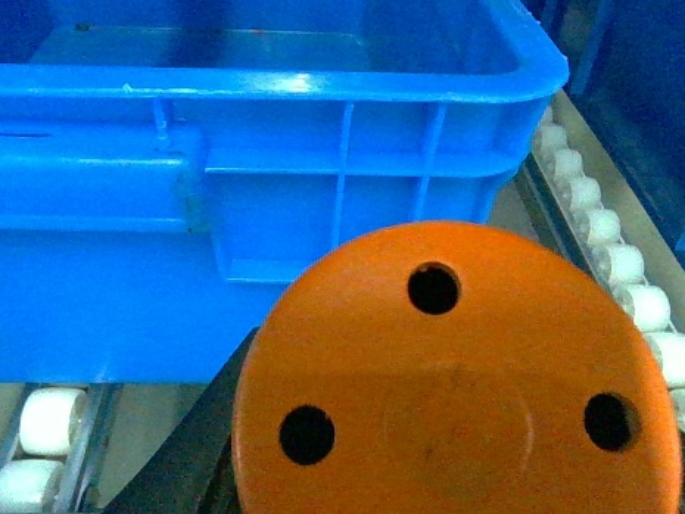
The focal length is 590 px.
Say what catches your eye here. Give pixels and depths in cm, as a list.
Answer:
- orange cap (457, 411): 6.4 cm
- rollers (50, 441): 25.8 cm

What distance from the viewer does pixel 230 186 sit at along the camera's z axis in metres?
0.170

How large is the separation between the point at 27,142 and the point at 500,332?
13.5cm

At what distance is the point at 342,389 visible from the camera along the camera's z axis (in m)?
0.065

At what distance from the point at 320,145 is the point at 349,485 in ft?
0.381

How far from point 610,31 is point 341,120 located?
1.183 feet

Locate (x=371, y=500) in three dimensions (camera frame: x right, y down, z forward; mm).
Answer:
(3, 26, 62)

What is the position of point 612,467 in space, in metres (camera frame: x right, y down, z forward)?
(0.028, 0.022, 0.063)

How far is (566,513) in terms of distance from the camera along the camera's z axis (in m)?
0.062

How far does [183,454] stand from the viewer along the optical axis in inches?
2.70

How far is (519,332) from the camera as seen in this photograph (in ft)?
0.215

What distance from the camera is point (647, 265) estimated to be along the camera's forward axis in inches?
15.44

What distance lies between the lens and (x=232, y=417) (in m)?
0.070

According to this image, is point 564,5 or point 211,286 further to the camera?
point 564,5

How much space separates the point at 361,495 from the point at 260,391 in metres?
0.015

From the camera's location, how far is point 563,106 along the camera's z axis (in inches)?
19.42

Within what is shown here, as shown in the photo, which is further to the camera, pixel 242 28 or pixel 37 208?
pixel 242 28

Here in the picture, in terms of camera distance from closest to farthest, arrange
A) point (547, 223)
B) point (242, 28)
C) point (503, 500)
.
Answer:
point (503, 500) → point (547, 223) → point (242, 28)
